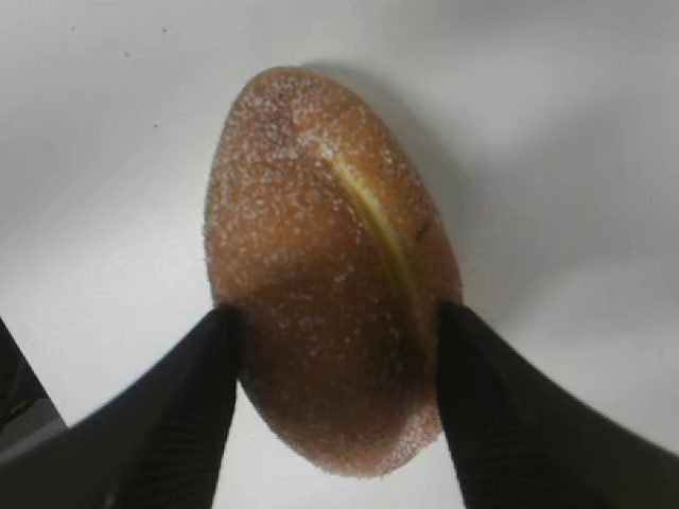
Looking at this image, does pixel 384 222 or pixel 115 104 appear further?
pixel 115 104

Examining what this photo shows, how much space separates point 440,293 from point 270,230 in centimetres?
4.1

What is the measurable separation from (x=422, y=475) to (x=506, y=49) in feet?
0.488

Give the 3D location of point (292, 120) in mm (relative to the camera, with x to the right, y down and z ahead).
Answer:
(-11, -25, 112)

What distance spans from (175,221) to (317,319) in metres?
0.090

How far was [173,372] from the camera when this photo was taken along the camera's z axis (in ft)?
0.290

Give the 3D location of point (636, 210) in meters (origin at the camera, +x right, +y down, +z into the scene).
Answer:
(0.092, -0.008, 0.165)

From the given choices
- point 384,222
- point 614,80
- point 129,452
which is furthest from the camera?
point 614,80

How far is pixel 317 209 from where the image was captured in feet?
0.361

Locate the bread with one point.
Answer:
[330, 266]

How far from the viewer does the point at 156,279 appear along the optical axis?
0.187 m

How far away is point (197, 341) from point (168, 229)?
0.305 feet

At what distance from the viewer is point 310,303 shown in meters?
0.112

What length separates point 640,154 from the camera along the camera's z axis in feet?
0.530

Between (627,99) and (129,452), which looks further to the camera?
(627,99)

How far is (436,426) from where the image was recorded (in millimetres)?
129

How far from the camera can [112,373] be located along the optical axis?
19.6cm

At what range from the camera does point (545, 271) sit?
0.171 meters
